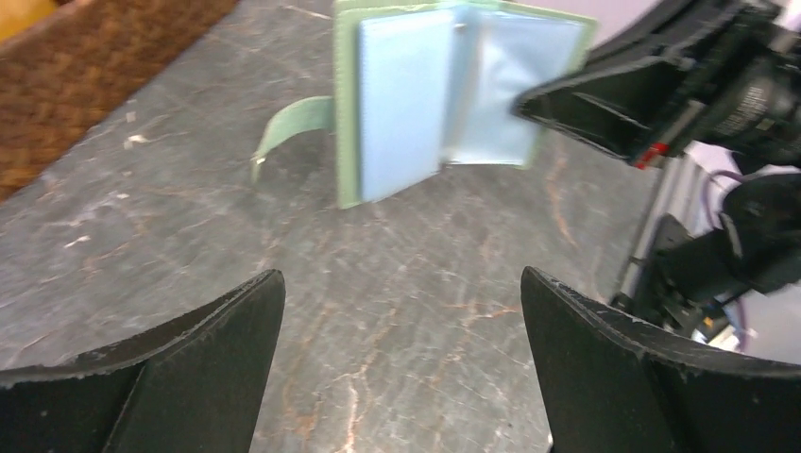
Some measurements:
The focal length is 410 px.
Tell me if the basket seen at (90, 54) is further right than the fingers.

no

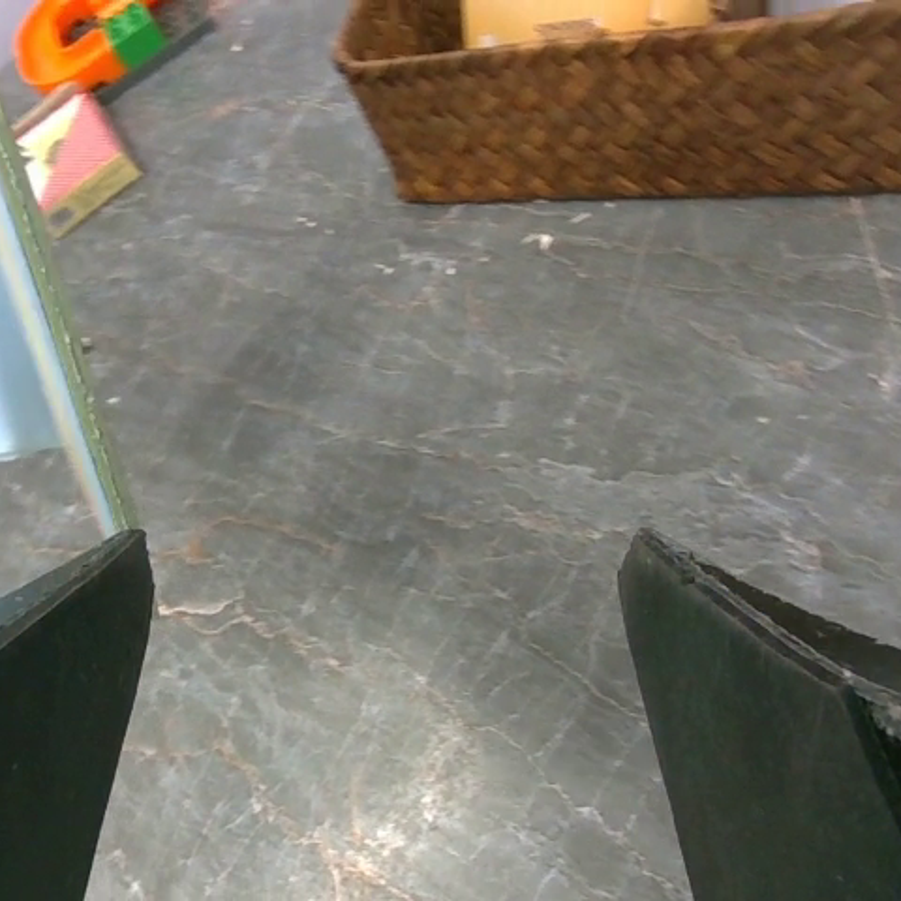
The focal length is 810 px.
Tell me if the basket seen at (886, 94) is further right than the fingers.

yes

